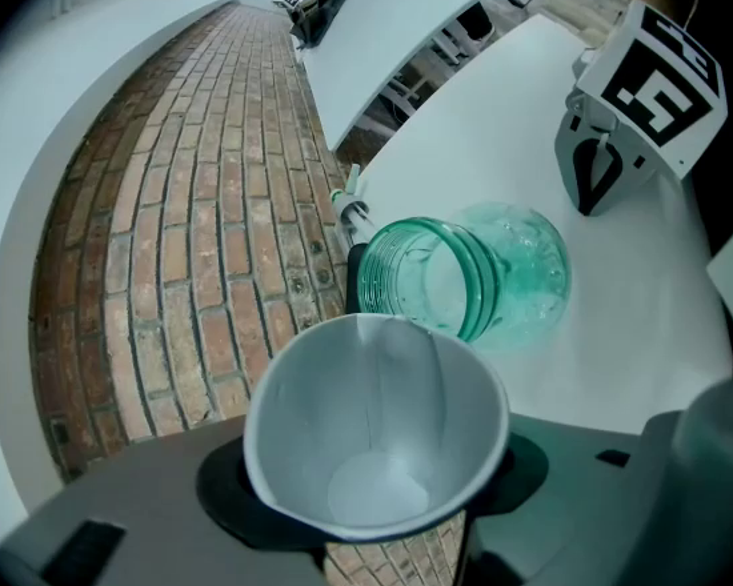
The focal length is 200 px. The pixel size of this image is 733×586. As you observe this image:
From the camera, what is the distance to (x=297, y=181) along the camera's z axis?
1.582ft

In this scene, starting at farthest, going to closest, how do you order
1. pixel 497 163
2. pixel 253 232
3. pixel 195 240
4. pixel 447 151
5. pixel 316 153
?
pixel 316 153 → pixel 253 232 → pixel 195 240 → pixel 447 151 → pixel 497 163

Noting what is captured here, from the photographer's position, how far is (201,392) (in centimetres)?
24.7

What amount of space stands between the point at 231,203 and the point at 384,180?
0.326 m

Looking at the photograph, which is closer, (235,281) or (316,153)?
(235,281)

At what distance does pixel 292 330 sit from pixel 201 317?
6.36 inches

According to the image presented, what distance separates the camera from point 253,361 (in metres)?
0.308

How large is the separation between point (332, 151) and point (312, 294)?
0.458 m

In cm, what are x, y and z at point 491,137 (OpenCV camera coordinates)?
(16.8, -21.7, 21.3)

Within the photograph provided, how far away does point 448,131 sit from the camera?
25.8 centimetres

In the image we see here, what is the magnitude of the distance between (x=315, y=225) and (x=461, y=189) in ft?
1.087

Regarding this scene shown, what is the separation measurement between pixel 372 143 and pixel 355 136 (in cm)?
8.4

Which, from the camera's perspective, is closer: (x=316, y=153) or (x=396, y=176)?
(x=396, y=176)

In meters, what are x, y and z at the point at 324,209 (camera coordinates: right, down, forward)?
(-0.108, -0.216, 0.498)

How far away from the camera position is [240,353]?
0.988 feet

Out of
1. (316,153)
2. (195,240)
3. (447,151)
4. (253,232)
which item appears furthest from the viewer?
(316,153)

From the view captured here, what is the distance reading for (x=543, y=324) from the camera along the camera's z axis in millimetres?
195

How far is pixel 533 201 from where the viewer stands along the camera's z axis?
0.191m

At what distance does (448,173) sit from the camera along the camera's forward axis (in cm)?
27.4

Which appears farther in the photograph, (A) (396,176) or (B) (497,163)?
(A) (396,176)

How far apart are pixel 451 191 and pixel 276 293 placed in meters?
0.350

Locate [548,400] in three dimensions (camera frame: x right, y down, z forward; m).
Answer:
(0.243, 0.140, 0.190)

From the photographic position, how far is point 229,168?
1.280 ft
